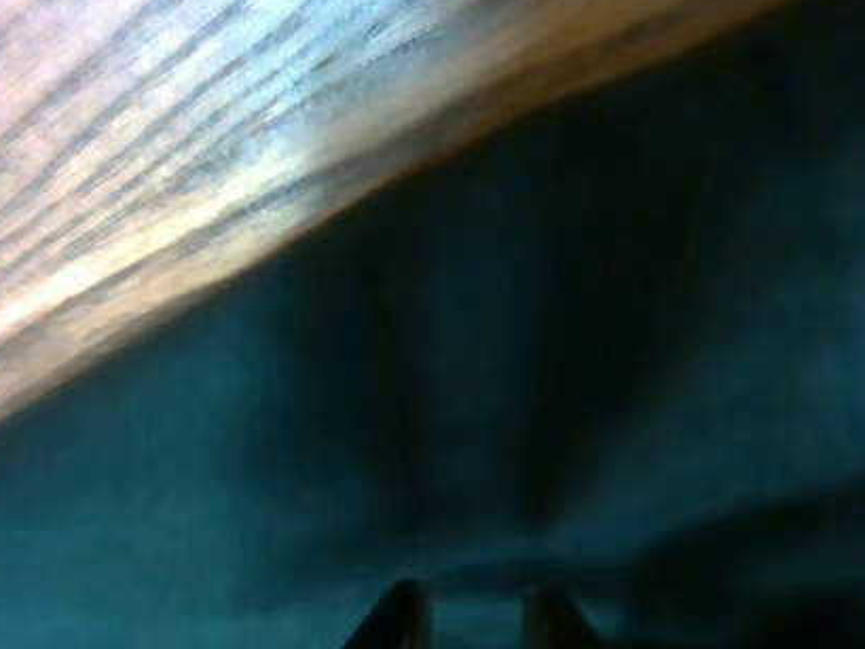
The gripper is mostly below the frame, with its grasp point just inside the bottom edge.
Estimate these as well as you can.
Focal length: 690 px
**Check the wrist cam and decide if the hand goes up or down to aim at the black fabric at pixel (603, 377). Tell me briefly.**
Up, in its own frame.

**What forward distance along the tool axis separates the fingertips from the black fabric at pixel (603, 377)? Tell me briefly.**
Something like 3.3 cm.

**Looking down from my wrist, is the black fabric at pixel (603, 377) off to my left?**
No.

